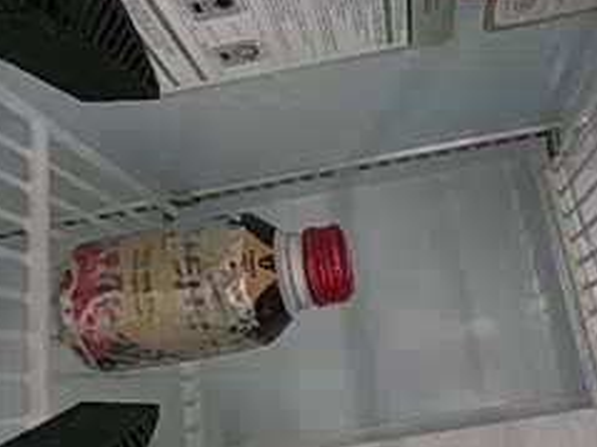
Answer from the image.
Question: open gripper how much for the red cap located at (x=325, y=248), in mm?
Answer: Approximately 21mm.

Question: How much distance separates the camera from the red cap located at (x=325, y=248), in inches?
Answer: Roughly 9.6in.

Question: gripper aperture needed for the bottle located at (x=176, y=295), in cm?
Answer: roughly 5.7cm

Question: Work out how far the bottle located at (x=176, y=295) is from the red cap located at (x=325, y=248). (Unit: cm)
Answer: That's roughly 6.8cm.

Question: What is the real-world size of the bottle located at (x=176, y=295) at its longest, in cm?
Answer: I make the bottle located at (x=176, y=295) about 12.9cm.

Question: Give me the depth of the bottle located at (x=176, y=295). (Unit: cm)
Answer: That's 23.3cm.

